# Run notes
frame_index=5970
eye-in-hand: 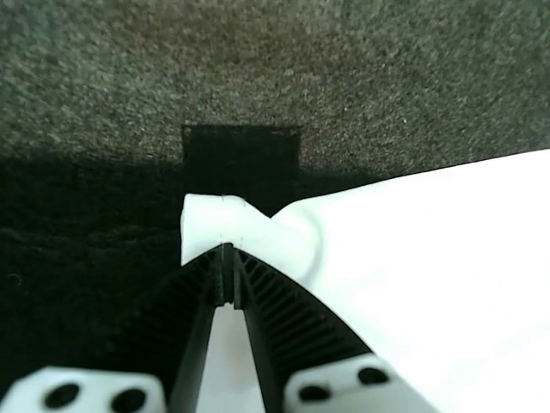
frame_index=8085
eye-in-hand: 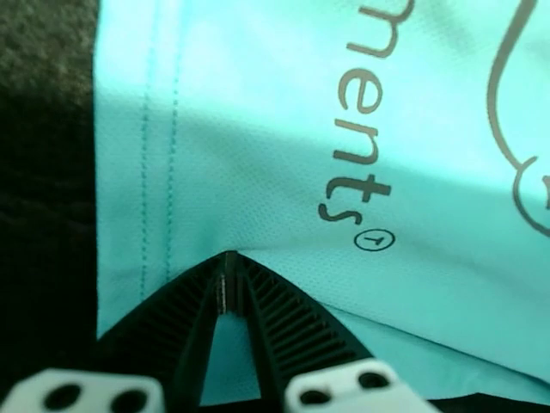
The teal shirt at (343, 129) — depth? About 4.7 in
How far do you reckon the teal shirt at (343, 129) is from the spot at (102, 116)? About 2.8 in
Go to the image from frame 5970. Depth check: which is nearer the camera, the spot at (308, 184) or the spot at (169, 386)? The spot at (169, 386)
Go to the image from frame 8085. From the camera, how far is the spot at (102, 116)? About 4.3 in
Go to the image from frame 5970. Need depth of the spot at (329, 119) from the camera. About 5.2 in
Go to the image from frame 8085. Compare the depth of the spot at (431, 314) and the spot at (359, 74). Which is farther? The spot at (431, 314)
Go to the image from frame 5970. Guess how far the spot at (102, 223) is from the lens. About 5.4 in
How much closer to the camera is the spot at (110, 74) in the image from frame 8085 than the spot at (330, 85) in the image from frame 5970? 0.8 in
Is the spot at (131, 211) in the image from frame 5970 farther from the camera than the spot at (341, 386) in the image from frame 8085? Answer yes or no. Yes
